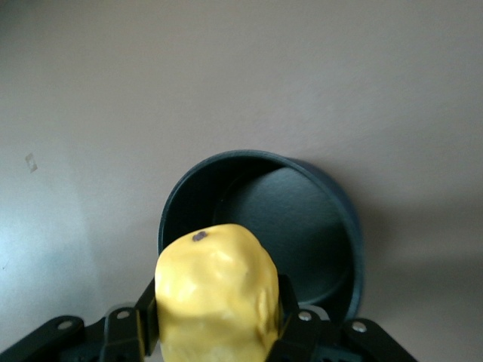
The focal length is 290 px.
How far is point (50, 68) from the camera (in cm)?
44.3
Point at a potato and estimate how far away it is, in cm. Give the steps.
Position in the image: (218, 294)
Opposite edges: (155, 302), (279, 289)
Span in pixels = √((279 − 155)² + (302 − 289)²) = 125 px
Real span ≈ 5.6 cm
Depth = focal length × real span ÷ span in pixels = 290 × 5.6 ÷ 125 = 13.0 cm
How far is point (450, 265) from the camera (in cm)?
23.5
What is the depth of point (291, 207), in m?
0.279
